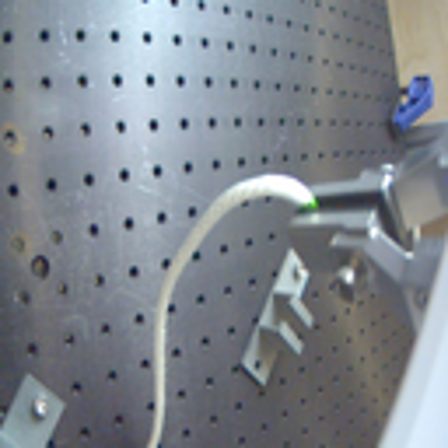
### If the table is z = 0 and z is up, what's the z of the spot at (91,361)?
About 0.0 cm.

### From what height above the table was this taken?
About 23.4 cm.

